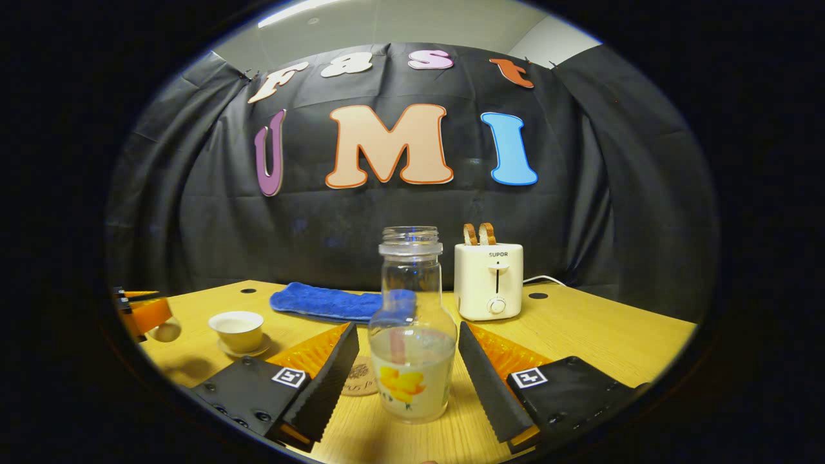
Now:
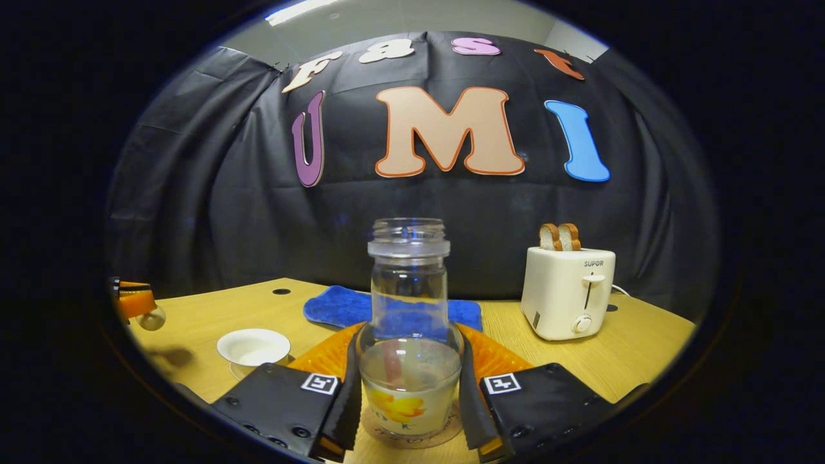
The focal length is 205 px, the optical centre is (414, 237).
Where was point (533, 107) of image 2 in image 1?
[469, 120]
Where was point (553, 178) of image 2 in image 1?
[480, 184]
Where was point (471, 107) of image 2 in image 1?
[410, 124]
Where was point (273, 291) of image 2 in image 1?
[241, 291]
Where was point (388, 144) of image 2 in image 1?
[336, 159]
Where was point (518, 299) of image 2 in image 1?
[454, 290]
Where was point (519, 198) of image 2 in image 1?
[448, 203]
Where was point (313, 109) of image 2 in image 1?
[275, 125]
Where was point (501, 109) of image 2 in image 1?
[438, 124]
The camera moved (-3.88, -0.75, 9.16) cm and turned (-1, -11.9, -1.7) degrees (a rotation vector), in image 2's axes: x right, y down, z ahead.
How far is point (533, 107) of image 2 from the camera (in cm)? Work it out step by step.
In image 1: (469, 120)
Lens distortion: too large to triangulate
Depth ≈ 38.3 cm
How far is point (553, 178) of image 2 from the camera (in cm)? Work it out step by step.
In image 1: (480, 184)
Lens distortion: too large to triangulate
Depth ≈ 39.6 cm
